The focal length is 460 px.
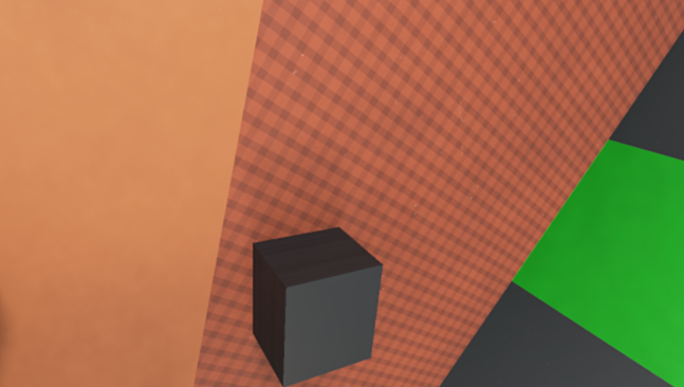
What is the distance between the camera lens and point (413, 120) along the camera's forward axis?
0.264m

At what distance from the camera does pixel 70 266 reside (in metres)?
0.197

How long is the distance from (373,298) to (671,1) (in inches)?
11.97

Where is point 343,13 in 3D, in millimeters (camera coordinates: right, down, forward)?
(0, -84, 219)

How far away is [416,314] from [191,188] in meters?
0.192

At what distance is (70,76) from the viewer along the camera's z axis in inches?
6.77

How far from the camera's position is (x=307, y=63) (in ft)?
0.720

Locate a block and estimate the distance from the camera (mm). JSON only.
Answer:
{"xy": [314, 302], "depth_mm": 217}

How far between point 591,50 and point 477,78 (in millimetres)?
99

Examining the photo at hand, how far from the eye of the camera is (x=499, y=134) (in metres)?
0.304

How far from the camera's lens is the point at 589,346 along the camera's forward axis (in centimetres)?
208.9

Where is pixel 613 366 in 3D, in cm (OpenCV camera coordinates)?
(132.5, 84.6, 231.6)

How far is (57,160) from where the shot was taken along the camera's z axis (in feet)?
0.590

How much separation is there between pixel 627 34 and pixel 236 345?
1.080ft

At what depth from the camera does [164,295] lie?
8.87 inches
